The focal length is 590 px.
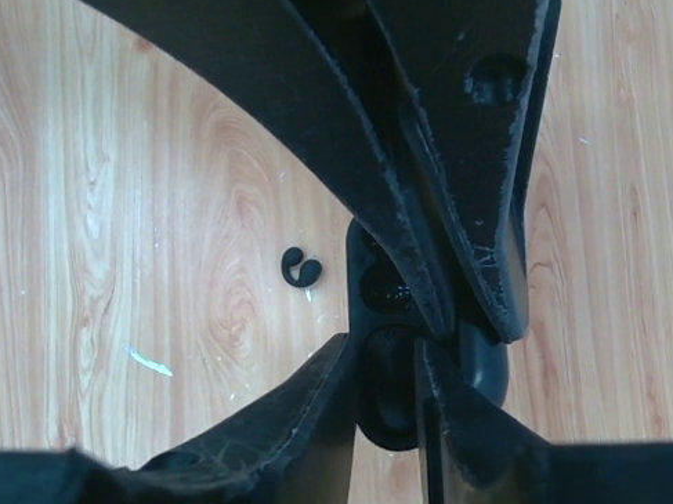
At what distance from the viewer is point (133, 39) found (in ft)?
1.356

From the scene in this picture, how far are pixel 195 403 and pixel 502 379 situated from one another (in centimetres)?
28.4

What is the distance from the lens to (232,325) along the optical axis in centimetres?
38.6

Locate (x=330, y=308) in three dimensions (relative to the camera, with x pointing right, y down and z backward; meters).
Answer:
(-0.002, 0.037, -0.388)

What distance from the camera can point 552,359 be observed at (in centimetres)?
38.3

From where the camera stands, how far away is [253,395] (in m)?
0.380

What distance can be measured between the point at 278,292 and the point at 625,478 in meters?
0.363

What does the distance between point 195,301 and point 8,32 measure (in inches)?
8.30

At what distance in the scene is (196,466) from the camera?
7.1 centimetres

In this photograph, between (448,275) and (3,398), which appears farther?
(3,398)

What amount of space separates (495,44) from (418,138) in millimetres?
21

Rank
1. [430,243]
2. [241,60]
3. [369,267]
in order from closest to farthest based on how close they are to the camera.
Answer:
[241,60] → [430,243] → [369,267]

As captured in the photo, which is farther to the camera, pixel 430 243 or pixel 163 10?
pixel 430 243

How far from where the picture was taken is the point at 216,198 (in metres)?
0.398

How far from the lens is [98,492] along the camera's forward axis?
0.123ft

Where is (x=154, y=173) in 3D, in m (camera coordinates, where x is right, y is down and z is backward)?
(-0.115, -0.050, -0.400)

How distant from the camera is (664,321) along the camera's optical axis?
386 mm

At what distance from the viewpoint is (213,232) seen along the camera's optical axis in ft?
1.295

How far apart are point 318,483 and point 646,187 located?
0.393 m

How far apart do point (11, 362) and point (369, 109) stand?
0.370 metres

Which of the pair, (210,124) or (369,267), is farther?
(210,124)

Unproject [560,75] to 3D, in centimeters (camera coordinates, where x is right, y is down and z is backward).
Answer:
(16.0, -12.6, -41.2)

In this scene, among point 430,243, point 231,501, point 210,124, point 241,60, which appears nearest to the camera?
point 231,501
